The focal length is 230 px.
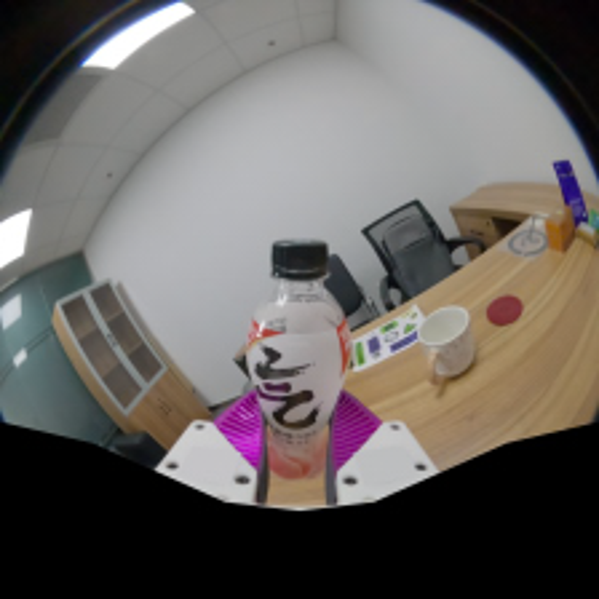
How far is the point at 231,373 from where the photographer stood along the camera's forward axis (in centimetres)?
208.2

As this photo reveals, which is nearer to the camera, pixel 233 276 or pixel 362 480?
pixel 362 480

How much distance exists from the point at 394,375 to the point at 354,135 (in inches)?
64.66

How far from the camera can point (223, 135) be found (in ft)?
4.621

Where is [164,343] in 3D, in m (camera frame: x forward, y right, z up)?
(2.076, -1.386, -0.460)

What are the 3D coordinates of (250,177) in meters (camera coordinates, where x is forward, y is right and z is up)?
(1.520, -0.364, 0.881)

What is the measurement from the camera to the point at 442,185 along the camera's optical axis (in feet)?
4.517

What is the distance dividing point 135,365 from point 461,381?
91.06 inches

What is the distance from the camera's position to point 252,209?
1.598 metres

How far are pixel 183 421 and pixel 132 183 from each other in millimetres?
2333

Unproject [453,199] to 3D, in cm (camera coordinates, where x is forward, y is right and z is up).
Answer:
(139.4, 118.7, 77.0)

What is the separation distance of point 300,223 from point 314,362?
5.280 ft

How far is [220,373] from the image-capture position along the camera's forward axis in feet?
6.887

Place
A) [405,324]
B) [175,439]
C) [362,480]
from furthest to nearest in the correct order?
[175,439] → [405,324] → [362,480]

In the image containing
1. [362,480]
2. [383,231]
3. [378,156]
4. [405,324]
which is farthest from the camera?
[378,156]

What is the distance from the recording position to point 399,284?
112.5cm

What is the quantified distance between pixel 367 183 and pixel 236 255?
3.628ft

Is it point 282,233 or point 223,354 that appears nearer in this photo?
point 282,233

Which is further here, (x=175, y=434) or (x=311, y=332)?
(x=175, y=434)

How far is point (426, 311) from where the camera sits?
0.508m

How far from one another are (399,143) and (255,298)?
1.655 m

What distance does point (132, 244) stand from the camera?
1754 millimetres

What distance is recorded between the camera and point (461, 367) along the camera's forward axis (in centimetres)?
28.2
